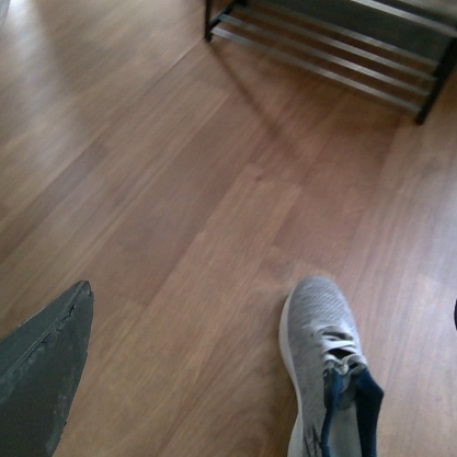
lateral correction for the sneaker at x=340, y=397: 0.088 metres to the right
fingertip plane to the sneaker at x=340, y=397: 0.188 metres
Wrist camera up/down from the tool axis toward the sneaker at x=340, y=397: down
